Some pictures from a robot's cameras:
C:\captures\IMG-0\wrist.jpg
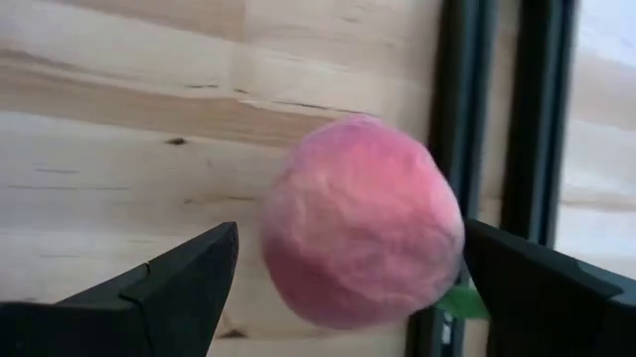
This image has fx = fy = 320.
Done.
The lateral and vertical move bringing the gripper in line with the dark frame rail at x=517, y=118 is 4.1 in right and 0.9 in up.
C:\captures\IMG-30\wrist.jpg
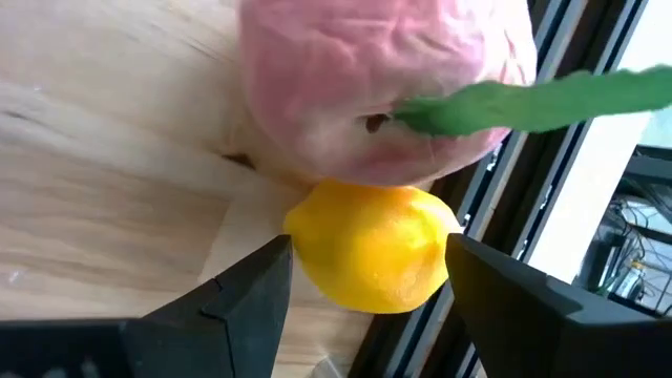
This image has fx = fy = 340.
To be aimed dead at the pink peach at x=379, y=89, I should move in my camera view up.
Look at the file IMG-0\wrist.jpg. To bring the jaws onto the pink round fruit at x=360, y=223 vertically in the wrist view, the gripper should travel 0.6 in up.
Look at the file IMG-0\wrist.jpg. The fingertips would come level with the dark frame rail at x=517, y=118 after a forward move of 3.7 in.
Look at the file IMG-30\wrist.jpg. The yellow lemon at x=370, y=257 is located 0.4 in from the end effector's fingertips.
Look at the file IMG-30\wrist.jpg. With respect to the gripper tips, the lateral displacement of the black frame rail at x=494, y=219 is 2.7 in right.
